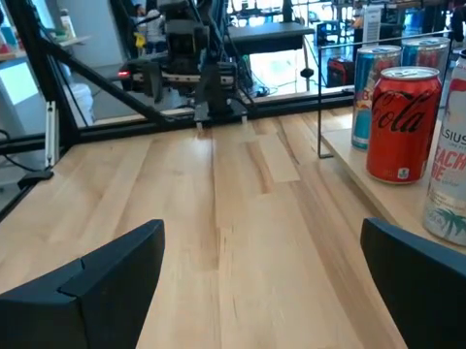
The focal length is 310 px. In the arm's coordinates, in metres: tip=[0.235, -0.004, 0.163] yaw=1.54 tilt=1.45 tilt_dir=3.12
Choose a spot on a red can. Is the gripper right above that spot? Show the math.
Red can: at (407, 92)
Going straight down, the gripper lands: below the picture
Offset right in the picture ~ 0.156 m
Offset up in the picture ~ 0.224 m
Picture right, in the arm's axes = (cos(yaw), sin(yaw)) = (cos(1.54), sin(1.54)) = (0.031, 1.000)
Picture up, in the arm's axes = (-sin(yaw), cos(yaw)) = (-1.000, 0.031)
Move = offset right * picture right + offset up * picture up = 0.156 * (0.031, 1.000) + 0.224 * (-1.000, 0.031) = (-0.219, 0.163) m
Goal = tip + move = (0.235, -0.004) + (-0.219, 0.163) = (0.016, 0.159) m
Length of the move = sqrt((-0.219)**2 + 0.163**2) = 0.273 m
Lined up (within 0.02 m)? 0.273 >= 0.02, so no
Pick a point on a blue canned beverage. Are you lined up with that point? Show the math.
Blue canned beverage: at (424, 49)
Going straight down, the gripper lands: below the picture
Offset right in the picture ~ 0.229 m
Offset up in the picture ~ 0.337 m
Picture right, in the arm's axes = (cos(yaw), sin(yaw)) = (cos(1.54), sin(1.54)) = (0.031, 1.000)
Picture up, in the arm's axes = (-sin(yaw), cos(yaw)) = (-1.000, 0.031)
Move = offset right * picture right + offset up * picture up = 0.229 * (0.031, 1.000) + 0.337 * (-1.000, 0.031) = (-0.330, 0.239) m
Goal = tip + move = (0.235, -0.004) + (-0.330, 0.239) = (-0.095, 0.235) m
Length of the move = sqrt((-0.330)**2 + 0.239**2) = 0.407 m
Lined up (within 0.02 m)? 0.407 >= 0.02, so no
